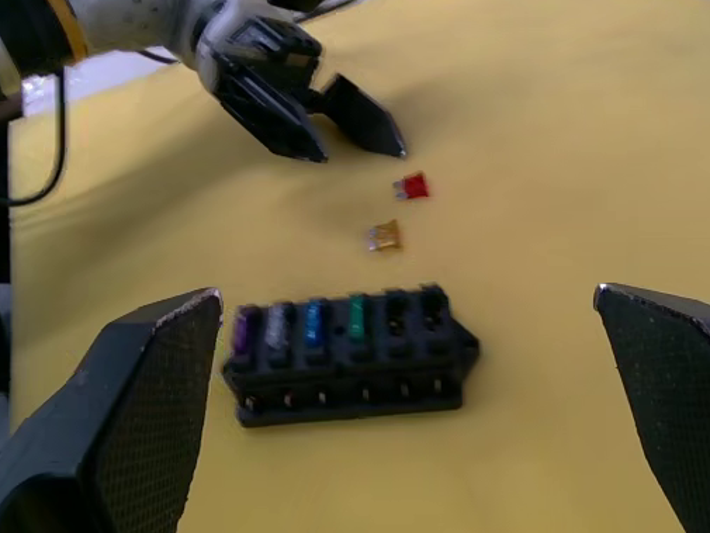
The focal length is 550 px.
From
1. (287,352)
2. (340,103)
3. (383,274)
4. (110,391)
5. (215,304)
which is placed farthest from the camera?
(340,103)

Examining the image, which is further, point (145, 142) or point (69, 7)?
point (145, 142)

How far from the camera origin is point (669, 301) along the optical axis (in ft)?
0.28

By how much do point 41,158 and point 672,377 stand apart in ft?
1.46

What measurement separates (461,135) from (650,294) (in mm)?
270

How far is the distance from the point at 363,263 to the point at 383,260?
0.01 metres

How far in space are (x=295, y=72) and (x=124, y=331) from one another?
29.4 cm

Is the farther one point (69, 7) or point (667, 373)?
point (69, 7)

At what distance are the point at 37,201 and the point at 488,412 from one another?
32.8 centimetres

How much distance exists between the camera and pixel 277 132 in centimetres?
31.5

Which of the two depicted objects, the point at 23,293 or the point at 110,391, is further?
the point at 23,293

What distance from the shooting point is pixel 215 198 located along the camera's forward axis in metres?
0.34

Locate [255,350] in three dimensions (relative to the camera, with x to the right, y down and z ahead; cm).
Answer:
(-4.0, 3.4, 22.4)

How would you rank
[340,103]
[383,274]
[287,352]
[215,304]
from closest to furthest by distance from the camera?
[215,304] → [287,352] → [383,274] → [340,103]

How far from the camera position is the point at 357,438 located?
22.2 cm

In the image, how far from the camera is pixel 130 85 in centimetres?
47.1

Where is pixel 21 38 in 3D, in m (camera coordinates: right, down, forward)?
(-0.182, -0.124, 0.297)

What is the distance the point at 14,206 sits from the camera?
37.0 cm

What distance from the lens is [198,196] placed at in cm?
34.8

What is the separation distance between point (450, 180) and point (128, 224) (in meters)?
0.20

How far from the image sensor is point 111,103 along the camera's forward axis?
454mm

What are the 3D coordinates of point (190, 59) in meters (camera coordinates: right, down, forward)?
(-0.104, -0.131, 0.347)

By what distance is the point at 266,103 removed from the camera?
30.9 centimetres
